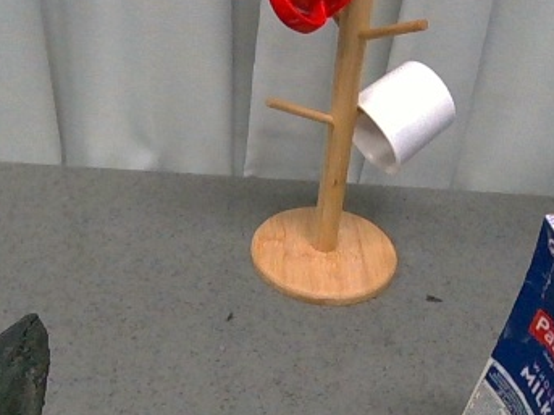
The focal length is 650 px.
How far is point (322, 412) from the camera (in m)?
0.439
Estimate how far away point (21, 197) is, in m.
0.639
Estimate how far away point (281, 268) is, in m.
0.550
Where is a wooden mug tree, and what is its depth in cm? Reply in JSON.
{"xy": [320, 252], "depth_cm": 57.0}
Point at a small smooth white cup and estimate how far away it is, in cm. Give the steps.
Pixel: (406, 107)
Endpoints: (359, 149), (439, 77)
Size in pixels = sqrt((439 - 359)^2 + (149 - 77)^2) = 108 px
Actual size ≈ 8.7 cm
Depth = focal length * actual size / size in pixels = 650 * 8.7 / 108 = 52.4 cm
